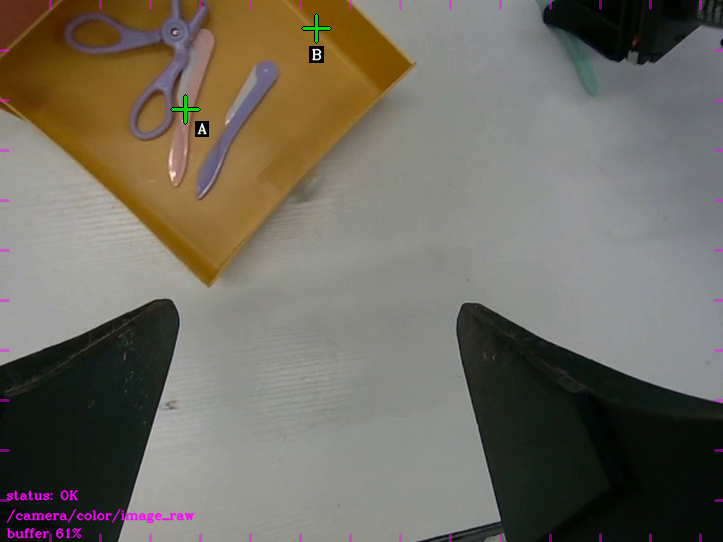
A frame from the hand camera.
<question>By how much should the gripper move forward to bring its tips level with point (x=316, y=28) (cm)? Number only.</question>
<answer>25.4</answer>
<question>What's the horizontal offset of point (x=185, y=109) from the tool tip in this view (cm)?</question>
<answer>left 9.6</answer>
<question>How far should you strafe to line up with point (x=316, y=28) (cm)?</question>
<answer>left 0.8</answer>
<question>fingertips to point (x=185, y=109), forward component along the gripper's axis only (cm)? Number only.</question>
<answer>19.8</answer>
